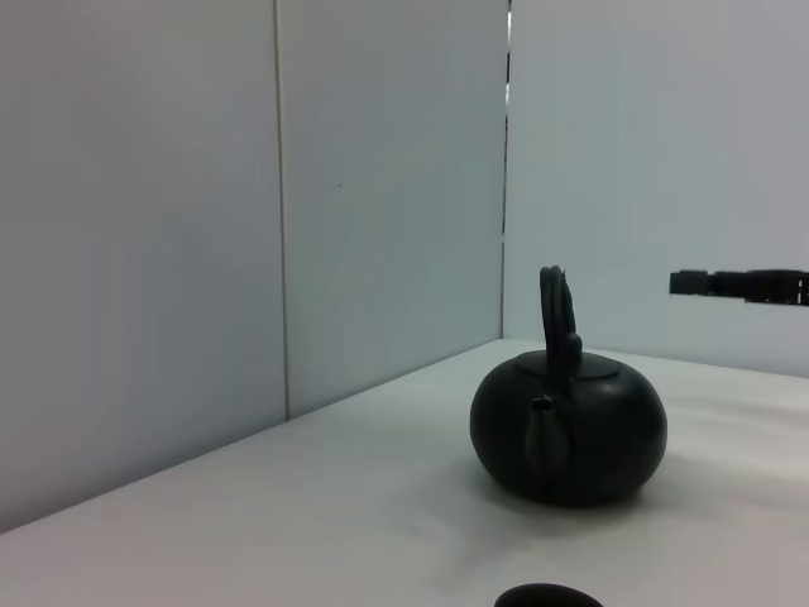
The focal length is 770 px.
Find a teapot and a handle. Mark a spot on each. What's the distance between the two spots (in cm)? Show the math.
Teapot: at (569, 431), depth ≈ 47.9 cm
Handle: at (556, 318), depth ≈ 49.0 cm
Difference in the image plane ≈ 7.1 cm
Depth difference = 49.0 − 47.9 = 1.1 cm
Straight-line distance = √(difference in the image plane² + depth difference²) = √(7.1² + 1.1²) = 7.2 cm
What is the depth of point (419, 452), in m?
0.621
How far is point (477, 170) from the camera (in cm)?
92.4
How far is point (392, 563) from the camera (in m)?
0.450
